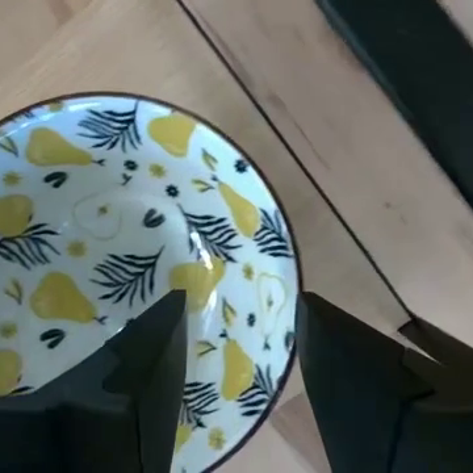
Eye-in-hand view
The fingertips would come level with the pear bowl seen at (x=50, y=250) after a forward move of 4.6 cm.
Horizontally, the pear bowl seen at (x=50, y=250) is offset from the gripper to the left.
